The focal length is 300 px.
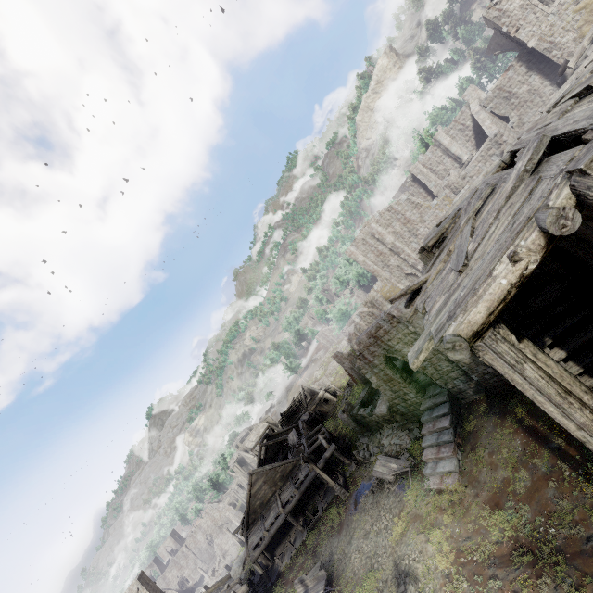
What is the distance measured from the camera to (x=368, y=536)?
18328 mm

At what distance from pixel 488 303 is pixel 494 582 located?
12961mm

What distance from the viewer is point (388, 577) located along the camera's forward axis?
14.9 m

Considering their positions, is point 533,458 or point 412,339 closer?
point 533,458

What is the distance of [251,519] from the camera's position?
27.8 meters

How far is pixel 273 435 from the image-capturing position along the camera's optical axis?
42156 millimetres

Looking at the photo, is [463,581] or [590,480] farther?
[463,581]

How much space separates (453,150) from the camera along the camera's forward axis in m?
35.7

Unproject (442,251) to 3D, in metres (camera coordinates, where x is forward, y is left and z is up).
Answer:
(7.16, -3.52, 1.08)

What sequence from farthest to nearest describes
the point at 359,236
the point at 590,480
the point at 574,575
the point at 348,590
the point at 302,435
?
the point at 359,236 > the point at 302,435 > the point at 348,590 > the point at 590,480 > the point at 574,575

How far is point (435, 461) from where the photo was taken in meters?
17.4

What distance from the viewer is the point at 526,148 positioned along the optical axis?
4.43m

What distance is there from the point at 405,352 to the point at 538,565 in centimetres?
1055

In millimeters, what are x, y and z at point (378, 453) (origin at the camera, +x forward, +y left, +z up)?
(24016, -6642, -12721)

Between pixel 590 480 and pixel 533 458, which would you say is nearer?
pixel 590 480

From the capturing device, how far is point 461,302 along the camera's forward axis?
4.20 m

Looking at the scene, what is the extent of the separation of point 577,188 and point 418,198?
34396 mm

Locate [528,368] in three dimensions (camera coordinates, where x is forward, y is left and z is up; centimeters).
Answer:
(389, -305, -94)

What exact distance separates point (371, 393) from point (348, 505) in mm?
9756

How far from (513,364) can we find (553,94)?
35.7 m

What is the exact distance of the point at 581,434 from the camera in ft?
12.7

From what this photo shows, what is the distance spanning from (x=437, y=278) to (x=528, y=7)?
108ft

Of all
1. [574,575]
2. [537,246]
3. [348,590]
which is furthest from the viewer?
[348,590]
